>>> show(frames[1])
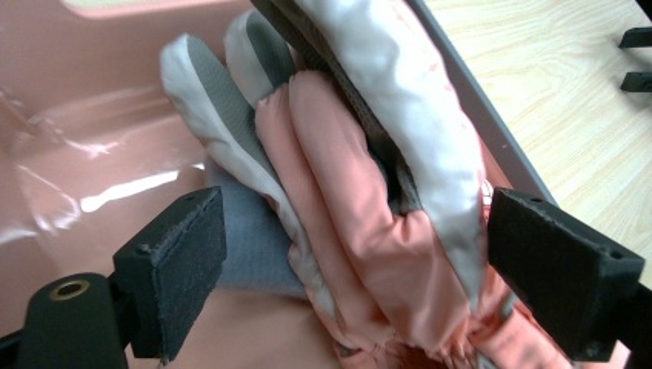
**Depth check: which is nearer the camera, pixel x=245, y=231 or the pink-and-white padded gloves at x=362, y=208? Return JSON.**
{"answer": "pink-and-white padded gloves at x=362, y=208"}

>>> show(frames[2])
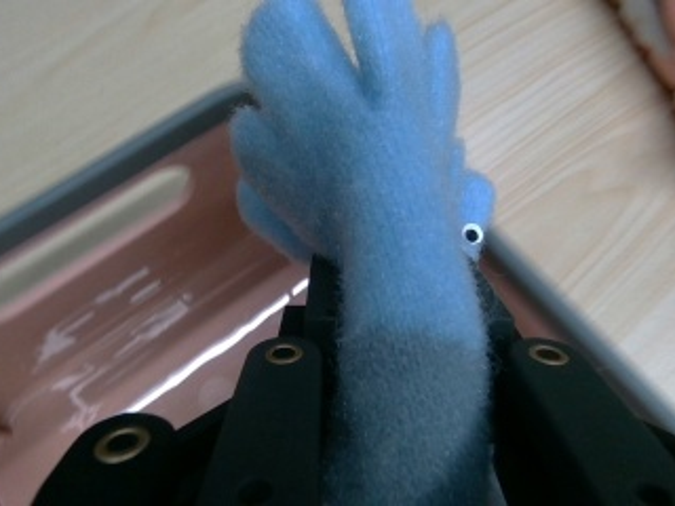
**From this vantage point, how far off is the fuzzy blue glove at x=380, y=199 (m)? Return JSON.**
{"answer_m": 0.082}

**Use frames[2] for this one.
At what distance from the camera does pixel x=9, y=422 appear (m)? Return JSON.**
{"answer_m": 0.191}

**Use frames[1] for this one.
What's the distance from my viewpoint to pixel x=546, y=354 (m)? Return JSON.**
{"answer_m": 0.099}

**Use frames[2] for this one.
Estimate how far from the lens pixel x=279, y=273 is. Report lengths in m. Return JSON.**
{"answer_m": 0.216}

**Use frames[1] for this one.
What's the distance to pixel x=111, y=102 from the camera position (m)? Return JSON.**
{"answer_m": 0.175}

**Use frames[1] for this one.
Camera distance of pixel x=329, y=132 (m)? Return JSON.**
{"answer_m": 0.090}

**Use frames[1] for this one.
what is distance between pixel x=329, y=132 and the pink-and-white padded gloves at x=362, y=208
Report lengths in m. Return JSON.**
{"answer_m": 0.022}

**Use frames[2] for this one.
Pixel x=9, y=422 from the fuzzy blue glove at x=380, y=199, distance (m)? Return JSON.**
{"answer_m": 0.197}

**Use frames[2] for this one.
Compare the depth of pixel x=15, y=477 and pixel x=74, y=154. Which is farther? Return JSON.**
{"answer": "pixel x=74, y=154"}

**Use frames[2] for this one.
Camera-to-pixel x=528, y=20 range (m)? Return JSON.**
{"answer_m": 0.277}

